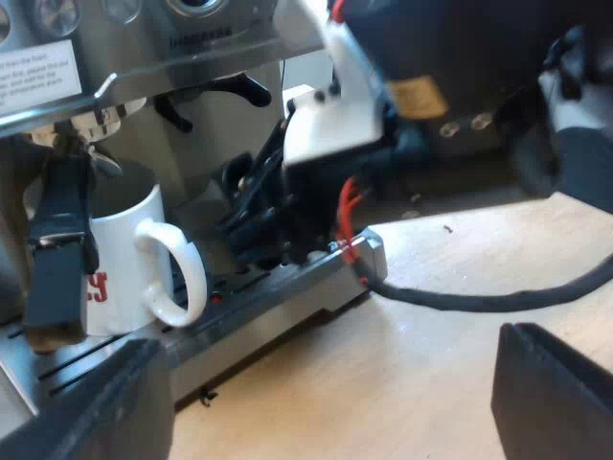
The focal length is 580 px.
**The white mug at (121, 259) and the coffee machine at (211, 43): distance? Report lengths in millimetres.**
141 millimetres

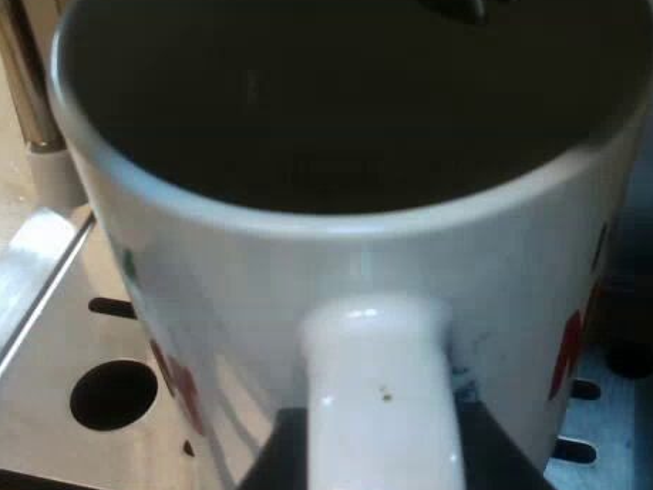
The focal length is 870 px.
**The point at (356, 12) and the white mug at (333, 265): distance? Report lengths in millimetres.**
69 millimetres

